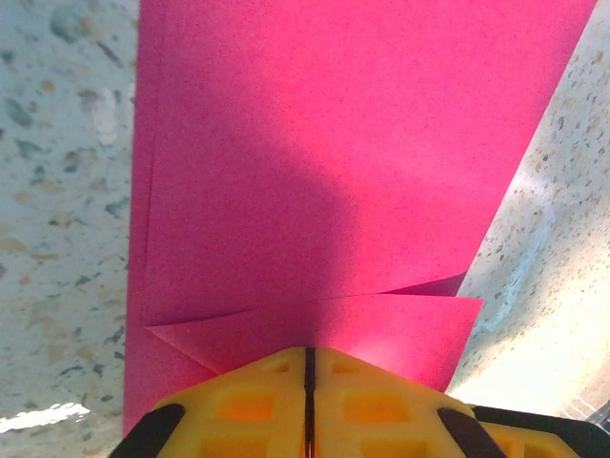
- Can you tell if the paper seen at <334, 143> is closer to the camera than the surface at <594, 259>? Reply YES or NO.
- YES
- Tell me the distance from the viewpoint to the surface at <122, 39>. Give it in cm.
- It's about 4.5 cm away.
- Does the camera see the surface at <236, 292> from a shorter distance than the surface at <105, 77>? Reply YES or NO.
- NO
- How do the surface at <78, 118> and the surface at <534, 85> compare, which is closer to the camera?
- It's the surface at <78, 118>.
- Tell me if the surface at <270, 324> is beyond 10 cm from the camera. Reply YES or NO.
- NO
